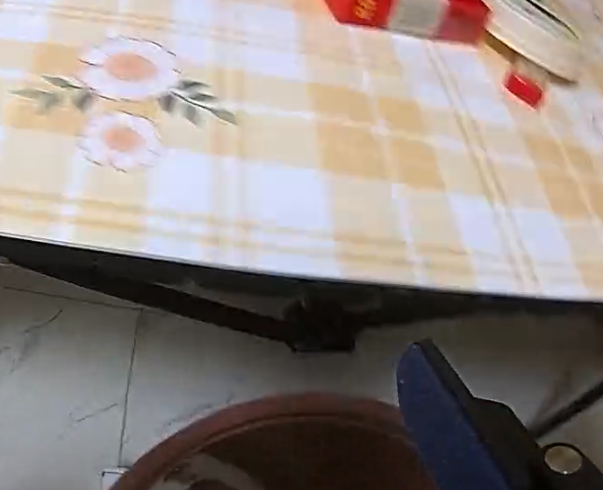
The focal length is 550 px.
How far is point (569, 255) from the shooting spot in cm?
20.1

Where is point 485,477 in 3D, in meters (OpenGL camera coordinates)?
(0.030, -0.036, -0.078)

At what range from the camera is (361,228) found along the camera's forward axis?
174mm

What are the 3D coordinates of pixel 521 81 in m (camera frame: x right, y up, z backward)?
(0.115, 0.079, -0.258)

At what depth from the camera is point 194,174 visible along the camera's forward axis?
166 millimetres

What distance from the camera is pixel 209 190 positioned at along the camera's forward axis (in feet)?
0.537

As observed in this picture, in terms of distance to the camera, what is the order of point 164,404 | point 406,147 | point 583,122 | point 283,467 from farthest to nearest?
point 164,404
point 283,467
point 583,122
point 406,147

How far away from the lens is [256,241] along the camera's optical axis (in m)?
0.158

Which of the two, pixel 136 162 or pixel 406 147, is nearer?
pixel 136 162

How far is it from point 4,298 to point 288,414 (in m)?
0.473

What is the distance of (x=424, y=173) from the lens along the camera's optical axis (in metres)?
0.200

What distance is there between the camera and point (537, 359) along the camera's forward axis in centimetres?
82.1

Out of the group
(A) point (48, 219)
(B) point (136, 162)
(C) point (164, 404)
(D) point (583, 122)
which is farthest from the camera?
(C) point (164, 404)

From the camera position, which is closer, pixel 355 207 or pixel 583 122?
pixel 355 207

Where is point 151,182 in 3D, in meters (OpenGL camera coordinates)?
(-0.044, 0.018, -0.158)

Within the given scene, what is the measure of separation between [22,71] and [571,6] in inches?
17.25

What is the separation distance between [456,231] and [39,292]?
587 mm

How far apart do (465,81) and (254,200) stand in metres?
0.145

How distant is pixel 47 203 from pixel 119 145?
3.2 cm

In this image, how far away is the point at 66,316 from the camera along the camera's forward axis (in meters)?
0.629

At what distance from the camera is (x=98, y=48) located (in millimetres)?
188

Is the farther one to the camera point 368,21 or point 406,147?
point 368,21

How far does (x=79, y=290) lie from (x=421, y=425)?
0.625 meters
